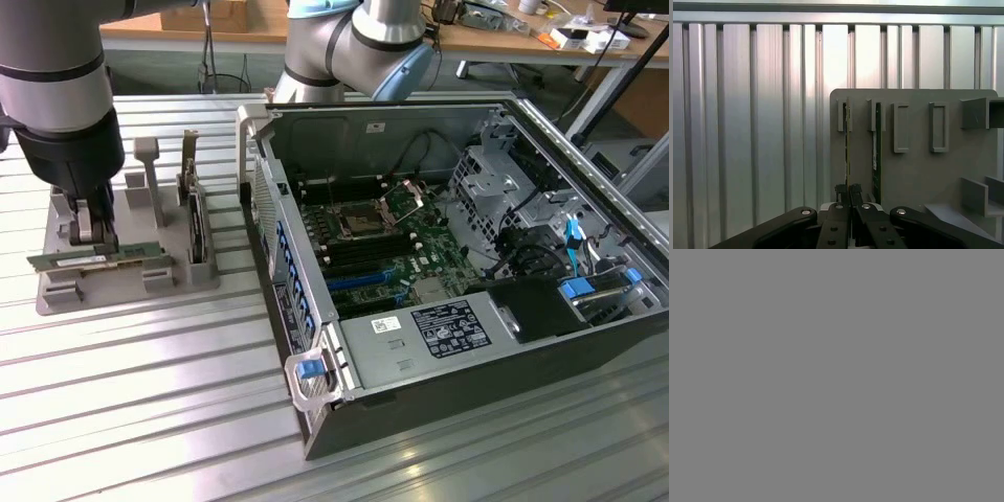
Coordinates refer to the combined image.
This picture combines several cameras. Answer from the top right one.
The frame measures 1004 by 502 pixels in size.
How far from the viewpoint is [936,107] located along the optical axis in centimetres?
23.7

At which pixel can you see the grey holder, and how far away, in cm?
[916, 171], 24.6 cm

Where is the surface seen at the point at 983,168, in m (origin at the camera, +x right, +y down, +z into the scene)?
(0.180, 0.051, 0.250)

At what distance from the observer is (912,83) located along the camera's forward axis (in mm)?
255

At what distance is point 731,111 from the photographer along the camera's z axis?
0.809 feet

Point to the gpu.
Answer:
(848,145)

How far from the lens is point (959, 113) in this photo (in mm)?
247

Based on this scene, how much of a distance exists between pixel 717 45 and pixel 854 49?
16.8 centimetres

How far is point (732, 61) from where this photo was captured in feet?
0.81

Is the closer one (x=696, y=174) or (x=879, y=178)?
(x=879, y=178)

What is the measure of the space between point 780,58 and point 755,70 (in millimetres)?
33

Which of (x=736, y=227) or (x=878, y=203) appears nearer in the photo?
(x=878, y=203)

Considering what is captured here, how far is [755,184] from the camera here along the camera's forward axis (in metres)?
0.25

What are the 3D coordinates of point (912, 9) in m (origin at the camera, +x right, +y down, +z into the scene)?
(0.093, -0.147, 0.252)

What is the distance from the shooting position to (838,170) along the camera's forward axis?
0.24m

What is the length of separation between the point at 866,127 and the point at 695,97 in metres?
0.21

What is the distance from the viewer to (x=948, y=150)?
24.7cm

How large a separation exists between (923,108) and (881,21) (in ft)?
0.39
